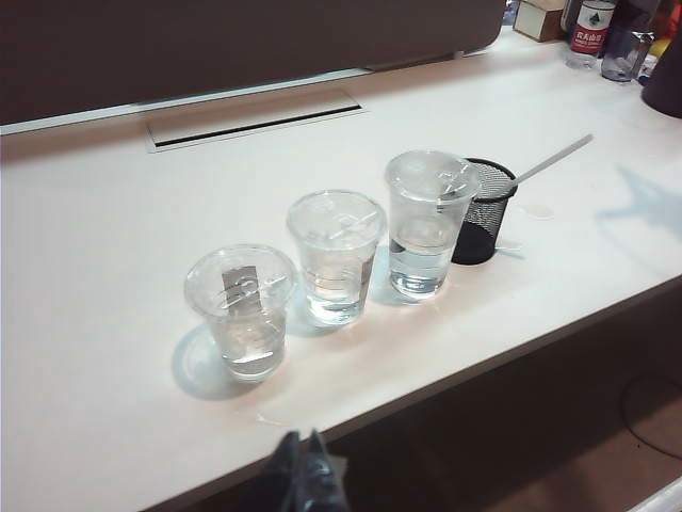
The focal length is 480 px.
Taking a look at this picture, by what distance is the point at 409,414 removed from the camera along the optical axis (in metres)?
1.245

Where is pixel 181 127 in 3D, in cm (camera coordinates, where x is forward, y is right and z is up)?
(83.8, -29.1, 22.4)

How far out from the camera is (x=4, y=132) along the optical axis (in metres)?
0.808

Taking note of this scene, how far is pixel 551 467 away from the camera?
114.7 centimetres

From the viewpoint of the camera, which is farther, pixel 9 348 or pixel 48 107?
pixel 48 107

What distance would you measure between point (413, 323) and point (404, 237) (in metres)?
0.099

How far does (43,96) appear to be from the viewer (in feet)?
2.576

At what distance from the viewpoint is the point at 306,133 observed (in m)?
0.837

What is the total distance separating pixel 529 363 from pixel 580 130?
2.403 feet

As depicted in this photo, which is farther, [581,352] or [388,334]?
[581,352]

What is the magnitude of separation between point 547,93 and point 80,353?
937 mm

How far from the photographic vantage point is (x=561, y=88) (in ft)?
3.315

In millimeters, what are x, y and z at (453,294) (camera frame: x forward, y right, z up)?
(560, 120, -44)

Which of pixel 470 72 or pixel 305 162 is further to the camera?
pixel 470 72

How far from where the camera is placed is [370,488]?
1105mm

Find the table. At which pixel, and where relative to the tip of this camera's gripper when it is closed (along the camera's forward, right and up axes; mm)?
(96, 257), offset (496, -299, 37)

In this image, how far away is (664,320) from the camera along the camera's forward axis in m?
1.501

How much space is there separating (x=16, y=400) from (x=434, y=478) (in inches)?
36.39
